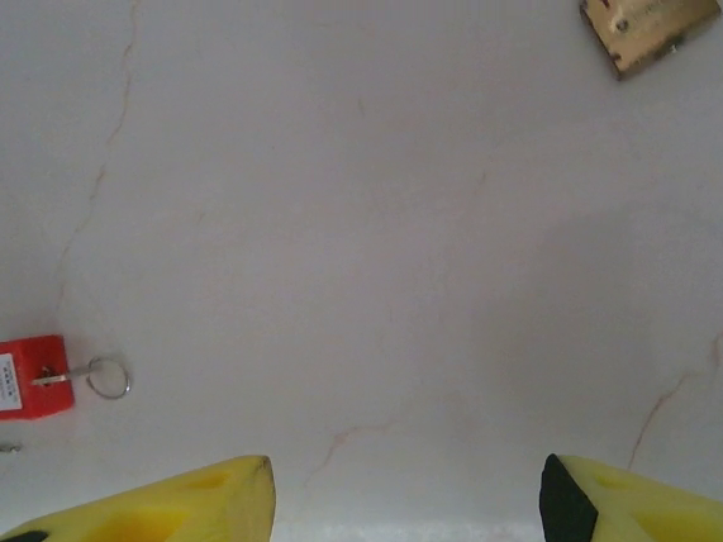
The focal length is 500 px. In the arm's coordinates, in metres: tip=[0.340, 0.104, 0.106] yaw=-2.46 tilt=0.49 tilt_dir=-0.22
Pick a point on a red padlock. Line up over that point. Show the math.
Red padlock: at (31, 376)
Going straight down, the gripper lands at: (489, 376)
Gap right in the image ≈ -0.215 m
Gap up in the image ≈ -0.014 m
Image right, in the arm's axes = (cos(yaw), sin(yaw)) = (cos(-2.46), sin(-2.46)) = (-0.777, -0.630)
Image up, in the arm's axes = (-sin(yaw), cos(yaw)) = (0.630, -0.777)
Move = gap right * image right + gap up * image up = -0.215 * (-0.777, -0.630) + (-0.014) * (0.630, -0.777) = (0.158, 0.146) m
Target = tip + move = (0.340, 0.104) + (0.158, 0.146) = (0.498, 0.250) m
Length of the move = sqrt(0.158^2 + 0.146^2) = 0.215 m
Lined up before moving (within 0.02 m)? 0.215 >= 0.02, so no
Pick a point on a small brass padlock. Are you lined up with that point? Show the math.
Small brass padlock: at (648, 28)
Going straight down, the gripper lands at: (489, 376)
Gap right in the image ≈ 0.046 m
Gap up in the image ≈ 0.109 m
Image right, in the arm's axes = (cos(yaw), sin(yaw)) = (cos(-2.46), sin(-2.46)) = (-0.777, -0.630)
Image up, in the arm's axes = (-sin(yaw), cos(yaw)) = (0.630, -0.777)
Move = gap right * image right + gap up * image up = 0.046 * (-0.777, -0.630) + 0.109 * (0.630, -0.777) = (0.033, -0.114) m
Target = tip + move = (0.340, 0.104) + (0.033, -0.114) = (0.373, -0.010) m
Length of the move = sqrt(0.033^2 + (-0.114)^2) = 0.119 m
Lined up (within 0.02 m)? 0.119 >= 0.02, so no
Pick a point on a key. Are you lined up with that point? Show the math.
Key: at (76, 375)
Going straight down, the gripper lands at: (489, 376)
Gap right in the image ≈ -0.204 m
Gap up in the image ≈ -0.016 m
Image right, in the arm's axes = (cos(yaw), sin(yaw)) = (cos(-2.46), sin(-2.46)) = (-0.777, -0.630)
Image up, in the arm's axes = (-sin(yaw), cos(yaw)) = (0.630, -0.777)
Move = gap right * image right + gap up * image up = -0.204 * (-0.777, -0.630) + (-0.016) * (0.630, -0.777) = (0.148, 0.141) m
Target = tip + move = (0.340, 0.104) + (0.148, 0.141) = (0.488, 0.245) m
Length of the move = sqrt(0.148^2 + 0.141^2) = 0.204 m
Lined up (within 0.02 m)? 0.204 >= 0.02, so no
